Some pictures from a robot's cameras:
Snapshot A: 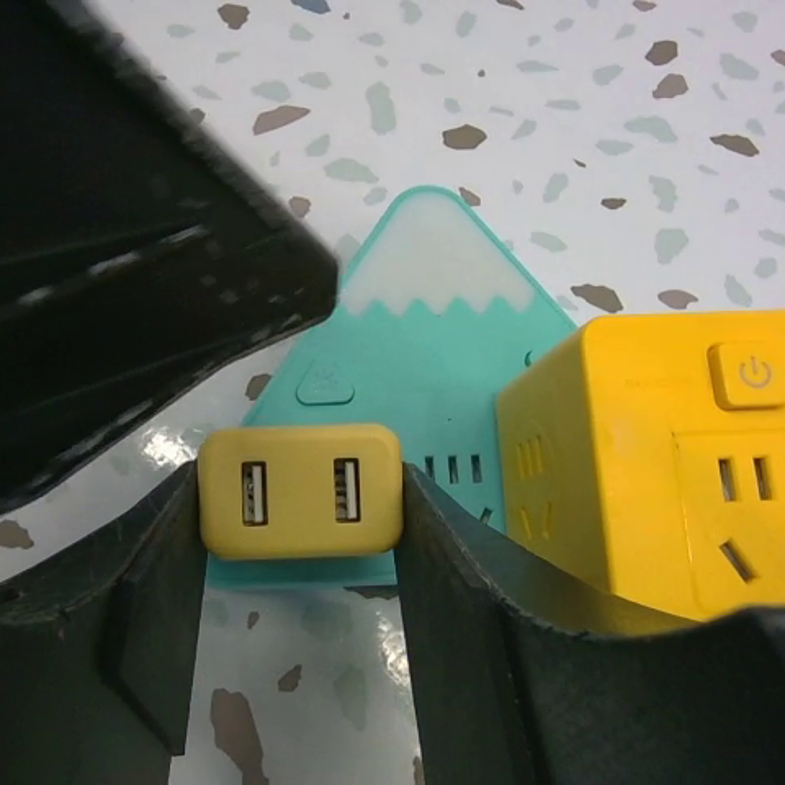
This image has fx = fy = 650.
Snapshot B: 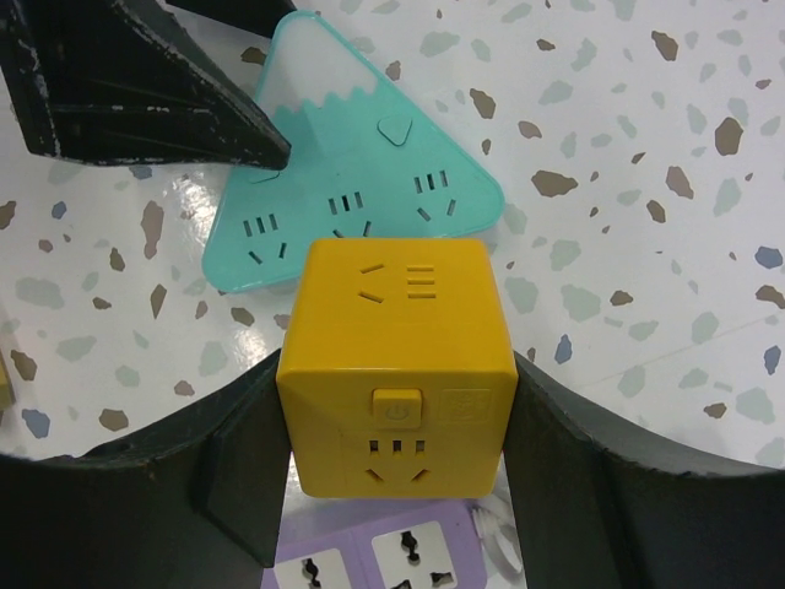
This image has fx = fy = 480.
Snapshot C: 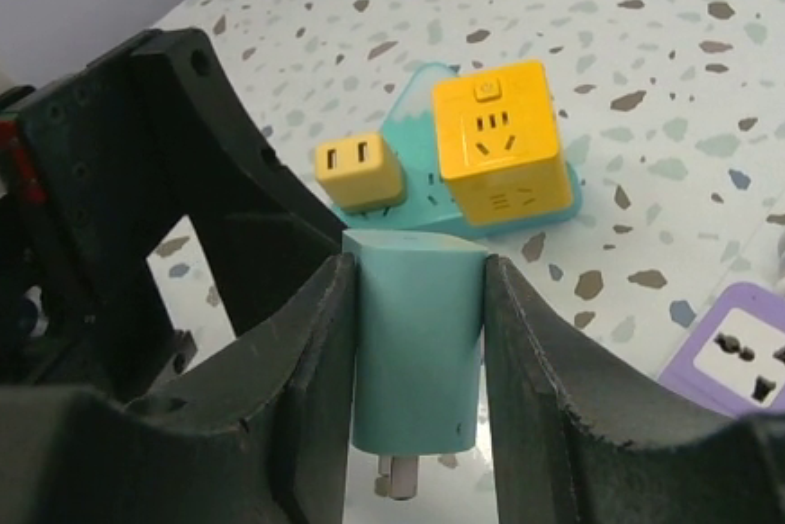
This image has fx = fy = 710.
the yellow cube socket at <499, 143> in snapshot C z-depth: 34 centimetres
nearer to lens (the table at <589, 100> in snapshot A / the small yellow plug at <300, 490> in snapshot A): the small yellow plug
